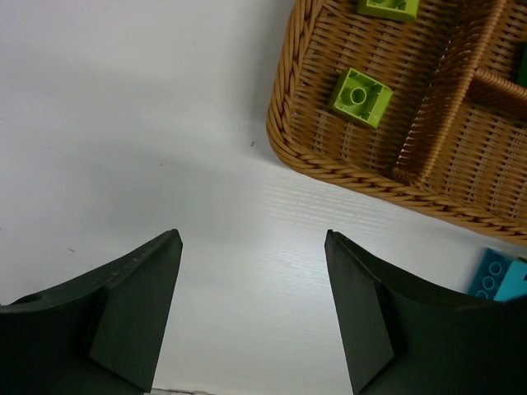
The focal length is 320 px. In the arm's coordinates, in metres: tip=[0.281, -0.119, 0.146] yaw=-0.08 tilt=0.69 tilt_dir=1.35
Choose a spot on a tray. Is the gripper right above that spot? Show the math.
Tray: pixel (330, 40)
Going straight down, the gripper lands at: (240, 189)
Error right in the image: about 0.075 m
Error up in the image: about 0.122 m
Image right, in the arm's axes = (cos(yaw), sin(yaw)) = (cos(-0.08), sin(-0.08)) = (0.997, -0.080)
Image up, in the arm's axes = (-sin(yaw), cos(yaw)) = (0.080, 0.997)
Move = error right * image right + error up * image up = 0.075 * (0.997, -0.080) + 0.122 * (0.080, 0.997) = (0.085, 0.116) m
New position = tip + move = (0.281, -0.119) + (0.085, 0.116) = (0.366, -0.003) m
Length of the move = sqrt(0.085^2 + 0.116^2) = 0.144 m
Lined up (within 0.02 m)? 0.144 >= 0.02, so no
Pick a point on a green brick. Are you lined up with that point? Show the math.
Green brick: pixel (359, 98)
Going straight down, the gripper lands at: (240, 189)
Error right in the image: about 0.094 m
Error up in the image: about 0.076 m
Image right, in the arm's axes = (cos(yaw), sin(yaw)) = (cos(-0.08), sin(-0.08)) = (0.997, -0.080)
Image up, in the arm's axes = (-sin(yaw), cos(yaw)) = (0.080, 0.997)
Move = error right * image right + error up * image up = 0.094 * (0.997, -0.080) + 0.076 * (0.080, 0.997) = (0.100, 0.068) m
New position = tip + move = (0.281, -0.119) + (0.100, 0.068) = (0.381, -0.051) m
Length of the move = sqrt(0.100^2 + 0.068^2) = 0.121 m
Lined up (within 0.02 m)? 0.121 >= 0.02, so no
